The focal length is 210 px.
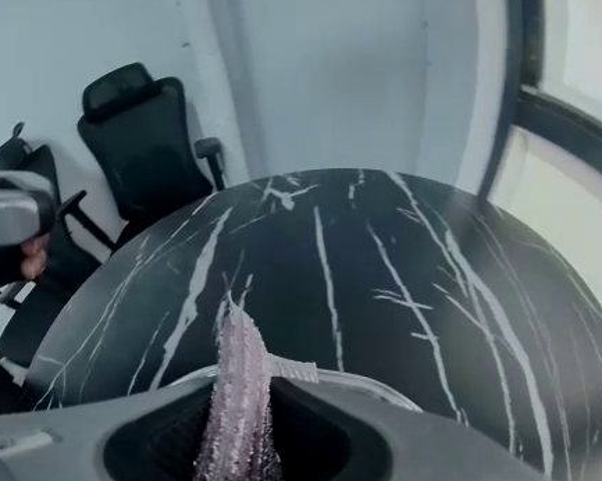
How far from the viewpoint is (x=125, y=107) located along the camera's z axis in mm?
633

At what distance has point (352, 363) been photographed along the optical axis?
0.488 feet

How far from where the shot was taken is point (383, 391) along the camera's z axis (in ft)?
0.425

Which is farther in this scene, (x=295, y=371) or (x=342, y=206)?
(x=342, y=206)

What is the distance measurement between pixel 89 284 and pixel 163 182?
781 mm

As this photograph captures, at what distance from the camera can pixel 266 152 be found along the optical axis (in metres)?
0.885

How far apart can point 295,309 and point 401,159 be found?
42.2cm

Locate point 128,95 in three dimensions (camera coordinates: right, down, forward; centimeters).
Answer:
(-65.9, -63.9, 60.4)

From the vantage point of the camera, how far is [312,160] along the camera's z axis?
27.47 inches

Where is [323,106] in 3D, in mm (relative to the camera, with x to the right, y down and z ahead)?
(72, -368, 548)

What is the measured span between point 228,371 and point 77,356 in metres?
0.228

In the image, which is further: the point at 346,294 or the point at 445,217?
the point at 445,217

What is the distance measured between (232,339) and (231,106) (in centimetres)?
74.2

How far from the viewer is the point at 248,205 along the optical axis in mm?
342

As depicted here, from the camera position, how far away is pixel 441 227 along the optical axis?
0.911ft

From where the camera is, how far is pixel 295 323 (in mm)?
176

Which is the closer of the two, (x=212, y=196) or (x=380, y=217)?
(x=380, y=217)

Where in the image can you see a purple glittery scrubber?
(234, 444)
